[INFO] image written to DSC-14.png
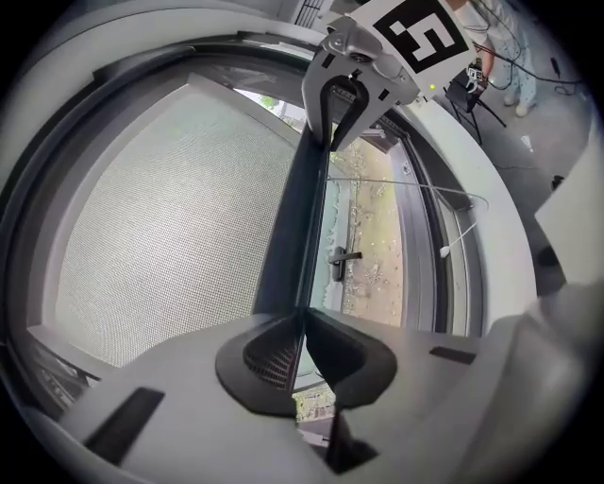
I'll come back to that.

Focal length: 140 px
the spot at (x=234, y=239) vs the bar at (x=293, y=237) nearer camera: bar at (x=293, y=237)
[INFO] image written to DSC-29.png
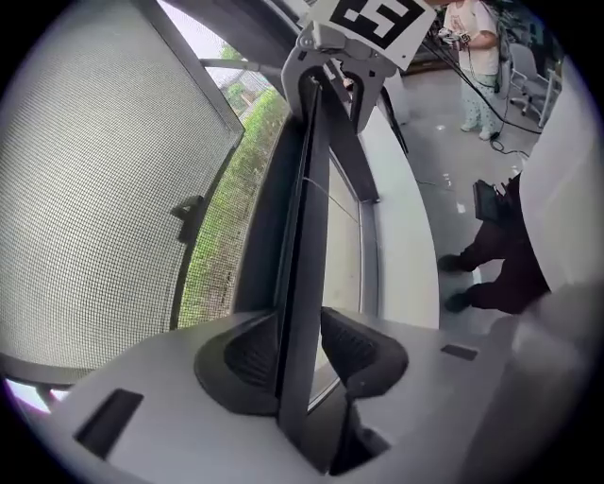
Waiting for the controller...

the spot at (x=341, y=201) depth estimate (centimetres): 72
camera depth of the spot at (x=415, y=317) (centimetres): 52
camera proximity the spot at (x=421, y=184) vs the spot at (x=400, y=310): spot at (x=400, y=310)
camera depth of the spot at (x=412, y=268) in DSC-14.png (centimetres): 29
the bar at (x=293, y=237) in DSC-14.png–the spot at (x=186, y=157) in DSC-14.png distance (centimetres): 36
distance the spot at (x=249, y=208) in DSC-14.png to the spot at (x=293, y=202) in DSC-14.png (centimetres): 26
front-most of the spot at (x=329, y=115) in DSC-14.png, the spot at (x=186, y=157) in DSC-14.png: spot at (x=329, y=115) in DSC-14.png
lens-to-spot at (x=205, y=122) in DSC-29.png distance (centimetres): 32
